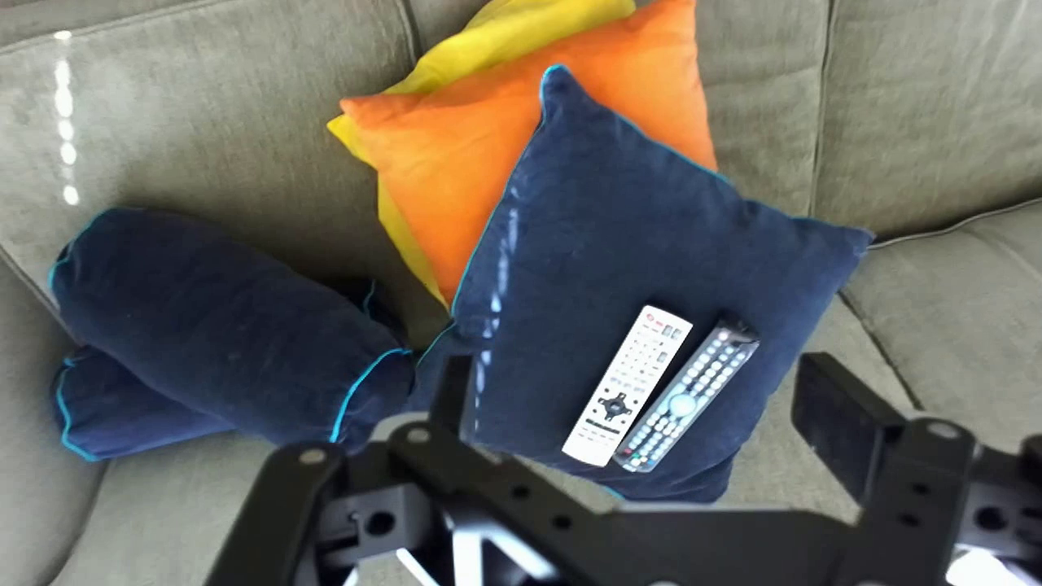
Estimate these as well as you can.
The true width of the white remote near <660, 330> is 0.052 m.
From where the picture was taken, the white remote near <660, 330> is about 0.575 m away.
